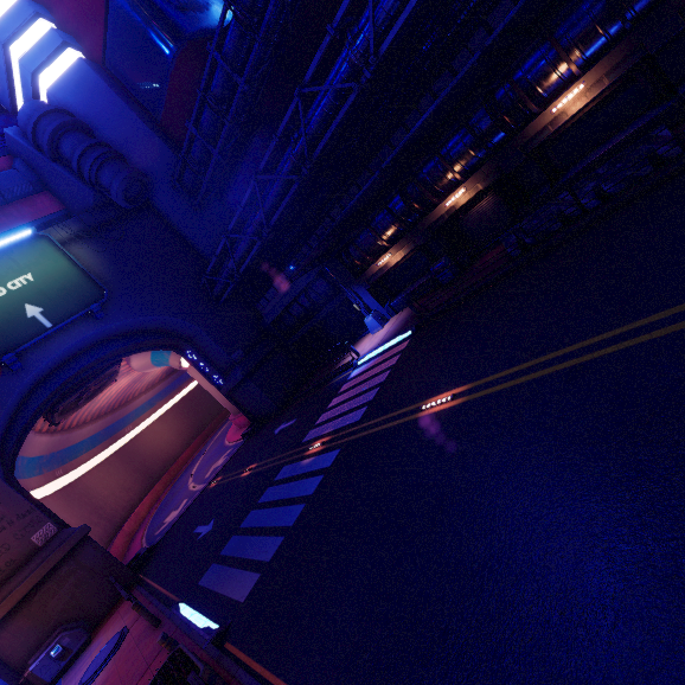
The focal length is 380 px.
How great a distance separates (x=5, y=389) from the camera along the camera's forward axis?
66.1 feet

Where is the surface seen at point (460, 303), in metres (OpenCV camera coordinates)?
(4.73, -1.54, 15.14)

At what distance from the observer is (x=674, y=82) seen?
11.7 m

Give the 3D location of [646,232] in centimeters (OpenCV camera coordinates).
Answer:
(697, -251, 864)

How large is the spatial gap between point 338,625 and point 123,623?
13934 mm

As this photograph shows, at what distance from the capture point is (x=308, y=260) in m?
19.2

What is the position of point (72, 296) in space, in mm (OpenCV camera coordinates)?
(-16219, -2744, 22970)

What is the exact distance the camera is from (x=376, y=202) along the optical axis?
59.6 feet

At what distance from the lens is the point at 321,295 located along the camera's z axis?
81.6 feet

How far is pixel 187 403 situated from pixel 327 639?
62.3 m

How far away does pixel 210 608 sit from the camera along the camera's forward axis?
1065 cm

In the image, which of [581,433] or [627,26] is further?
[627,26]

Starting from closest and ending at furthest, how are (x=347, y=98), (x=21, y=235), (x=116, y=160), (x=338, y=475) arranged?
(x=338, y=475), (x=347, y=98), (x=21, y=235), (x=116, y=160)

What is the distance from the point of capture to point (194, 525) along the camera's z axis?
66.0 feet

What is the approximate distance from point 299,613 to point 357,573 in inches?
61.4

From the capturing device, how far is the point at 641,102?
12.5 meters

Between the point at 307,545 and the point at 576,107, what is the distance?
16104mm

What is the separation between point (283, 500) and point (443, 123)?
1537 cm

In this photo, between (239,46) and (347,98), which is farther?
(239,46)

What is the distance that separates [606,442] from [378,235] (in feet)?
53.5

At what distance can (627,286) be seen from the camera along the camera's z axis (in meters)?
7.60

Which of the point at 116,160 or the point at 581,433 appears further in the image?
the point at 116,160

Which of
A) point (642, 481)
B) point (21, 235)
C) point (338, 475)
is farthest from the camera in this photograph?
point (21, 235)
